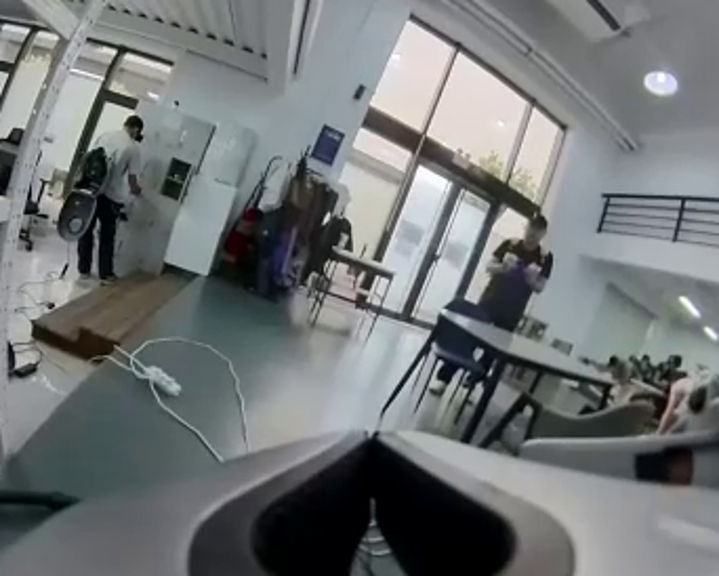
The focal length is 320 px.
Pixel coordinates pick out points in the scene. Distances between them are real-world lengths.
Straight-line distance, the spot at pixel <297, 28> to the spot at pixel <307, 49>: 2.1 ft.
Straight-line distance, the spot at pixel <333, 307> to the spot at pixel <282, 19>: 11.0 ft.
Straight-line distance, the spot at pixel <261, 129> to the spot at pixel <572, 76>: 16.7 ft.
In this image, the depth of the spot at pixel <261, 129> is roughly 11.9 ft.
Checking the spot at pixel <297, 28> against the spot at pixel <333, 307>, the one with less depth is the spot at pixel <297, 28>.
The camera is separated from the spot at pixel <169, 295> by 8.3 ft.
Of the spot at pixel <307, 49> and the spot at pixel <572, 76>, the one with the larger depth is the spot at pixel <572, 76>.
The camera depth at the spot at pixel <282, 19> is 6.8 ft.
